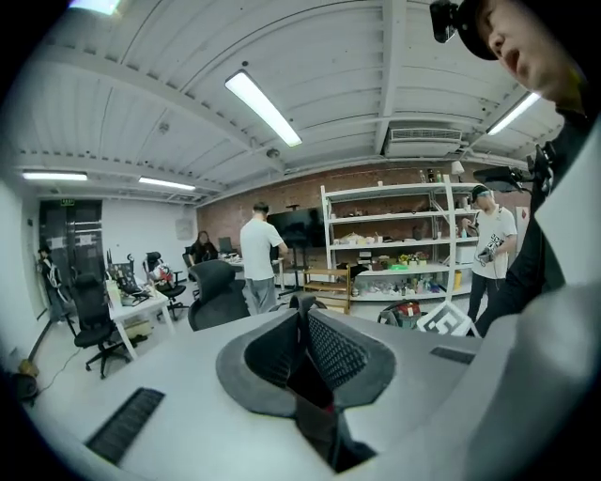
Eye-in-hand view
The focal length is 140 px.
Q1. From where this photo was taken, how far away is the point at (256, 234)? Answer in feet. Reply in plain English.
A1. About 4.6 feet.

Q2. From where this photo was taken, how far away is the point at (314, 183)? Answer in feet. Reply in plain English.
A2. About 9.6 feet.

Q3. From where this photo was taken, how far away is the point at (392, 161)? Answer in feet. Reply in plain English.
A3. About 7.4 feet.

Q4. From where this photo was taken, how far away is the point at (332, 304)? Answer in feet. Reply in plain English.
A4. About 6.9 feet.

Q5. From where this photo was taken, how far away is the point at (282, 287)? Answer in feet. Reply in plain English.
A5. About 10.2 feet.

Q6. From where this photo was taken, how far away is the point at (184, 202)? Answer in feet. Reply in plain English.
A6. About 12.2 feet.

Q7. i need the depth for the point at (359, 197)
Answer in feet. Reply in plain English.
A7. About 8.2 feet from the camera.

